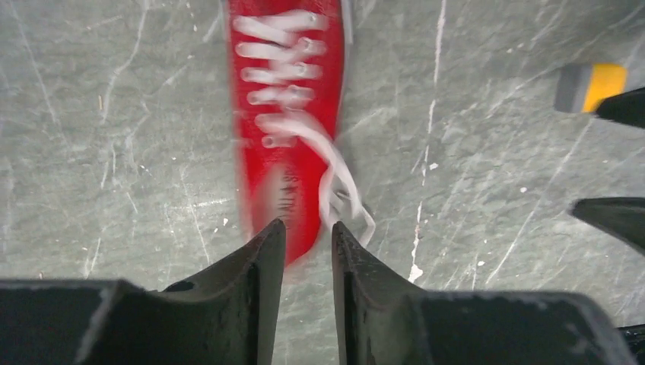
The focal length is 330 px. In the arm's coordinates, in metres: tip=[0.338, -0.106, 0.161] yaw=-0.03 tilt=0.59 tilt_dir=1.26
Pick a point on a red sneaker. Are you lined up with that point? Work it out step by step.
Red sneaker: pixel (287, 33)
Spot straight below the gripper: (285, 153)
Error right in the picture ≈ 0.004 m
Error up in the picture ≈ 0.094 m
Picture right, in the arm's axes = (cos(yaw), sin(yaw)) = (cos(-0.03), sin(-0.03)) = (1.000, -0.030)
Picture up, in the arm's axes = (-sin(yaw), cos(yaw)) = (0.030, 1.000)
Move = error right × picture right + error up × picture up = 0.004 × (1.000, -0.030) + 0.094 × (0.030, 1.000) = (0.007, 0.094) m
Goal = tip + move = (0.338, -0.106) + (0.007, 0.094) = (0.345, -0.012) m
Distance to move = √(0.007² + 0.094²) = 0.094 m
Lined up (within 0.02 m)? 0.094 ≥ 0.02, so no
